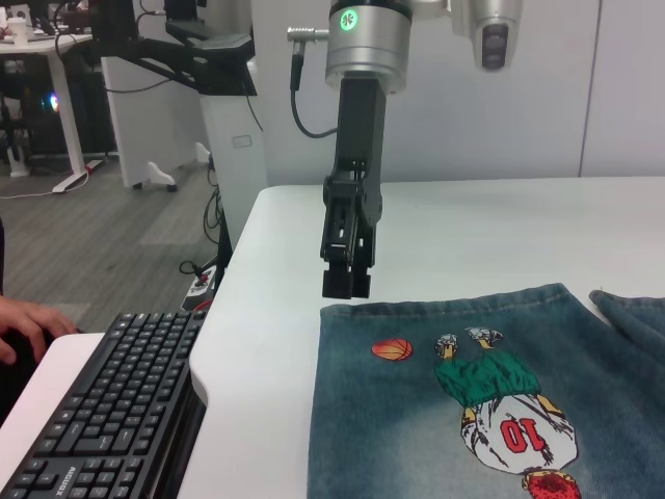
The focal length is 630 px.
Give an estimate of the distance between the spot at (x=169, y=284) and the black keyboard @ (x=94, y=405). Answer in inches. 66.1 inches
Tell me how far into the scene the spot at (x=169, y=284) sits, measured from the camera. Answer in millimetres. 2304 millimetres
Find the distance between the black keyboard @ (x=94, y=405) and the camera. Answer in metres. 0.665 metres
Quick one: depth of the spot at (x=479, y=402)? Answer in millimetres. 379 millimetres
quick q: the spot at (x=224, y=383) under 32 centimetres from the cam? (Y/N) N
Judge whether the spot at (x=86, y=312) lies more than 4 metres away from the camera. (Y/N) N
